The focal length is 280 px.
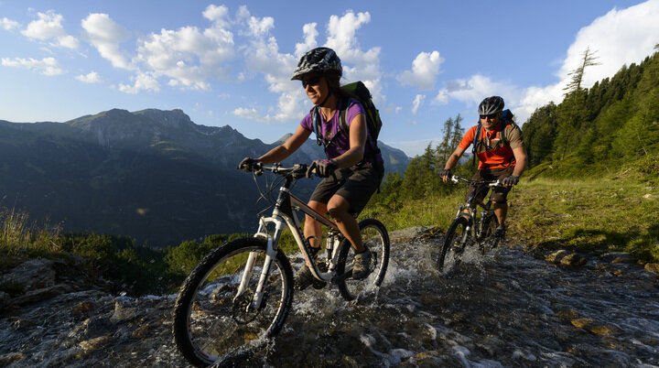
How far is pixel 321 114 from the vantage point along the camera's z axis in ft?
13.0

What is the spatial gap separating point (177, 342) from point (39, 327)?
2.64 meters

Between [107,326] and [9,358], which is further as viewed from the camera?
[107,326]

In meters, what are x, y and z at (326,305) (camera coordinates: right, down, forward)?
(-0.04, 1.67, 3.91)

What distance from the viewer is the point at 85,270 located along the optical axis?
6293mm

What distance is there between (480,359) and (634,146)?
41.7m

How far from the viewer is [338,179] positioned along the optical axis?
3.96m

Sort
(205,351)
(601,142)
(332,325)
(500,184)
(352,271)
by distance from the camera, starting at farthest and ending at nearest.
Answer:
(601,142) > (500,184) > (352,271) > (332,325) > (205,351)

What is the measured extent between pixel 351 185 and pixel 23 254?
23.3 ft

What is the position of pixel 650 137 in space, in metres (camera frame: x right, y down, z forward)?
(32.06, -4.62, 28.33)

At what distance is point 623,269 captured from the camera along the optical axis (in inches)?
214

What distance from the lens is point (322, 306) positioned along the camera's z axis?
387 centimetres

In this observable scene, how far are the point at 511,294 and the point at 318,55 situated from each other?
14.9ft

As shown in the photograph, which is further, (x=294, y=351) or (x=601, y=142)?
(x=601, y=142)

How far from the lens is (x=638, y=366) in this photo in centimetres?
270

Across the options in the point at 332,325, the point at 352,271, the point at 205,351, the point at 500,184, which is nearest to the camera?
the point at 205,351

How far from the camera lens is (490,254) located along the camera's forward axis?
21.1 ft

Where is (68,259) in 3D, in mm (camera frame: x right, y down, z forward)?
(-5581, 1613, 6055)

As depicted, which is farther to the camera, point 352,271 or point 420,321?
point 352,271

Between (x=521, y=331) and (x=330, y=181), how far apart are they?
2923 mm

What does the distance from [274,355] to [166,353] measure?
106cm

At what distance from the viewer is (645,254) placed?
18.8ft

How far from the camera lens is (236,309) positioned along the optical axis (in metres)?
2.80
